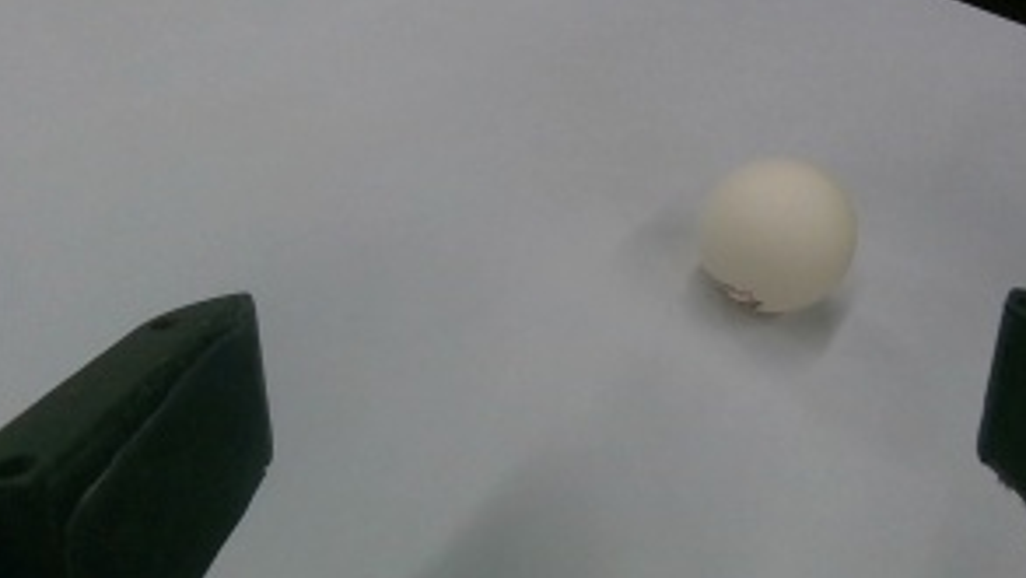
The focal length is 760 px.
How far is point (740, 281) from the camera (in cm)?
18.8
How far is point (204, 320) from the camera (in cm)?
7.6
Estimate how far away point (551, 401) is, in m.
0.178
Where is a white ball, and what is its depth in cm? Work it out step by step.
Pixel: (775, 215)
Endpoints: (702, 236), (852, 236)
Span in the image = 852 − 702 = 150 px
Real span ≈ 3.7 cm
Depth = focal length × real span ÷ span in the image = 760 × 3.7 ÷ 150 = 18.7 cm
